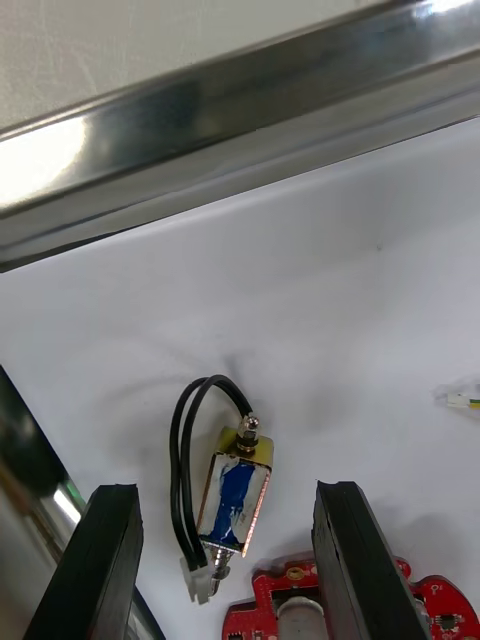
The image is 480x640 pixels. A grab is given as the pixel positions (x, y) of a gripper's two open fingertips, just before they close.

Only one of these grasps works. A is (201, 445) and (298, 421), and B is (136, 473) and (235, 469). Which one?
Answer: B

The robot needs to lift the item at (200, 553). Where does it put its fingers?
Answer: [[144, 515], [237, 490]]

